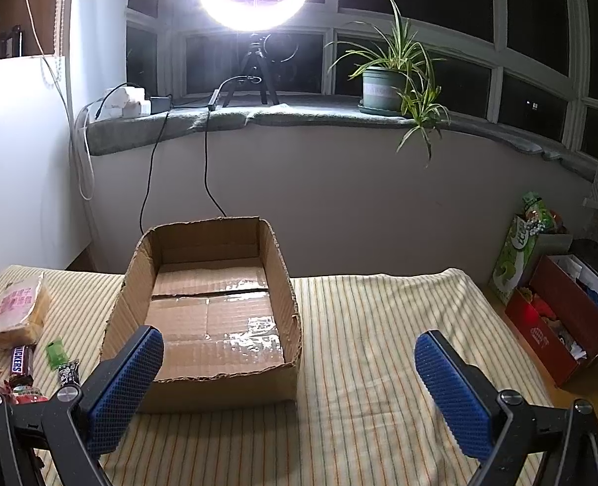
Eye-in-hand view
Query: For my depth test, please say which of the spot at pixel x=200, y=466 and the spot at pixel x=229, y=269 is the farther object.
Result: spot at pixel x=229, y=269
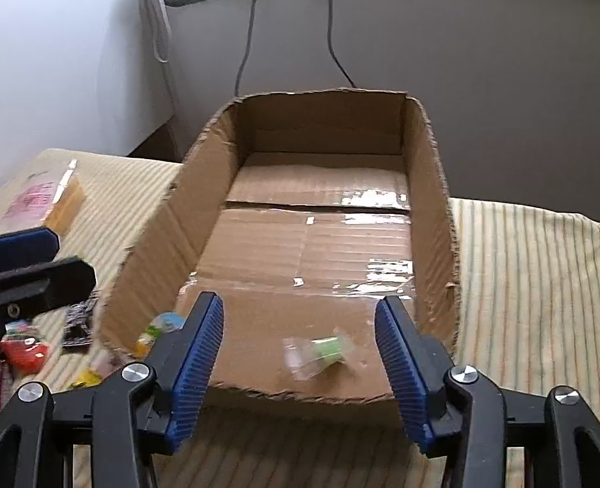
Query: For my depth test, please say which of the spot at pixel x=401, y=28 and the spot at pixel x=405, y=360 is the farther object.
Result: spot at pixel x=401, y=28
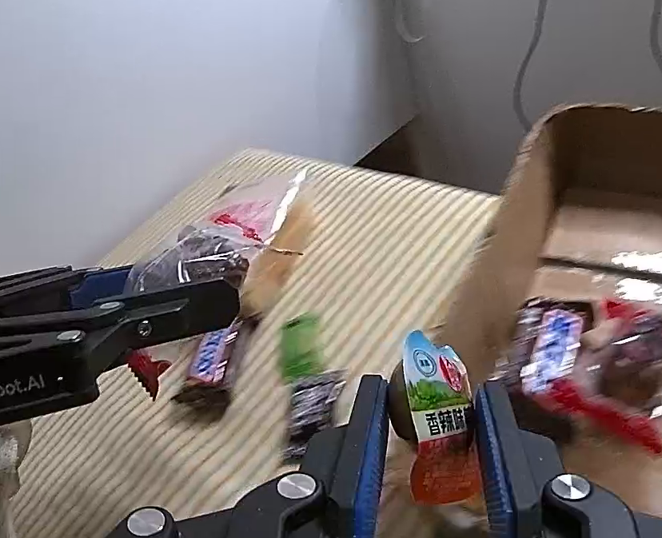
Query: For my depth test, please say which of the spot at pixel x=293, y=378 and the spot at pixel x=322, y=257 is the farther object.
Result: spot at pixel x=322, y=257
